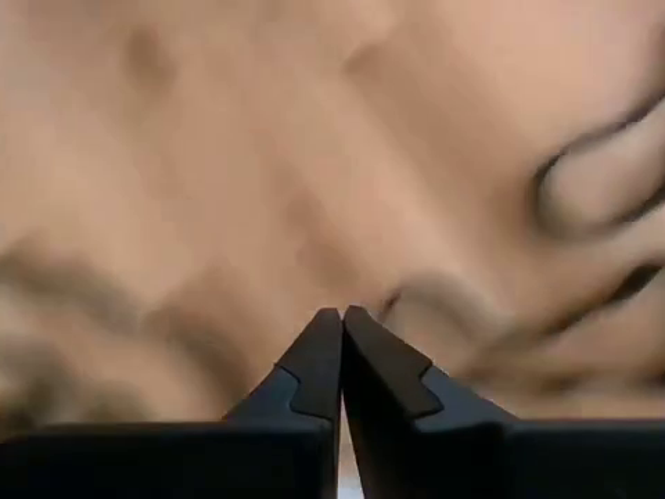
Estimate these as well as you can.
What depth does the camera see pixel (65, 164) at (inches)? 8.1 in.
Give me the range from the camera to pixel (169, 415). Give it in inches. 7.8 in.
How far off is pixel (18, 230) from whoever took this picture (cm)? 20.1 cm.
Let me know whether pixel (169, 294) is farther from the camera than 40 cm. No.
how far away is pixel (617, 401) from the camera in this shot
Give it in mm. 204 mm.
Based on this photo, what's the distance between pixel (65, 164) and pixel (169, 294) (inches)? 3.2 in.
